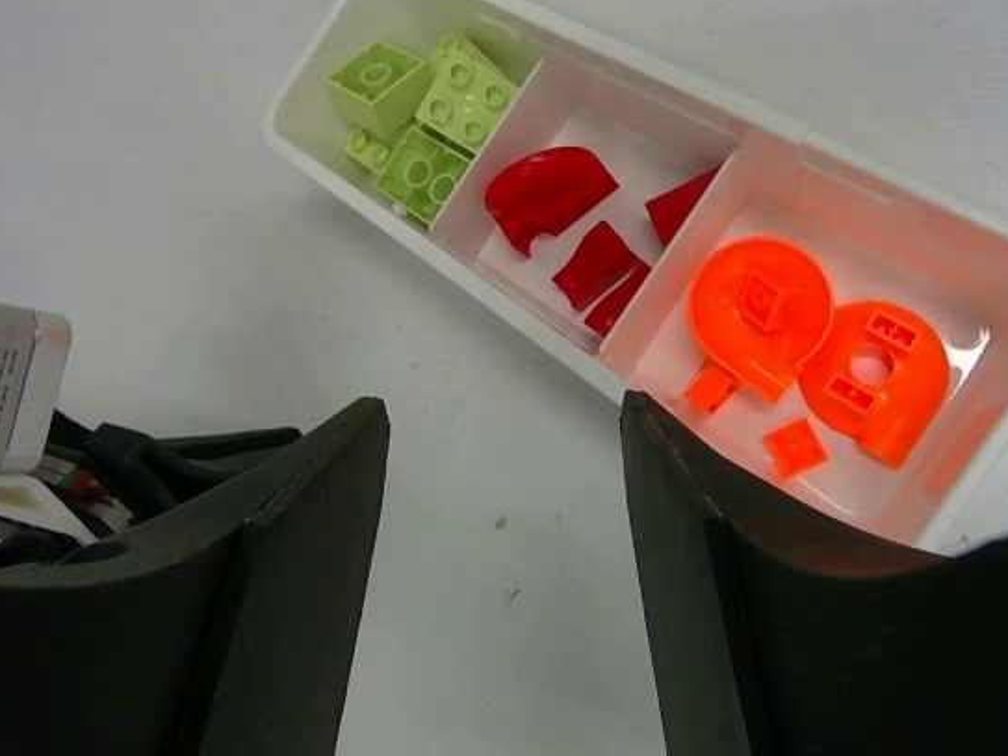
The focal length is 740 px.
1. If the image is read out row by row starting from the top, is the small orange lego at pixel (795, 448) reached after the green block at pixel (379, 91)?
yes
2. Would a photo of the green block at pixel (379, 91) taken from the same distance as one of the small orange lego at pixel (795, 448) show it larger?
yes
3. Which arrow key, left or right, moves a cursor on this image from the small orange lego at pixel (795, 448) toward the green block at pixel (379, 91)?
left
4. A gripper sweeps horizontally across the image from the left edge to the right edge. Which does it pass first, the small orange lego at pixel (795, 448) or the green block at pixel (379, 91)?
the green block
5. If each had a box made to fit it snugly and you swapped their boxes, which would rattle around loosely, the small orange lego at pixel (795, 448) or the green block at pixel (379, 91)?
the small orange lego
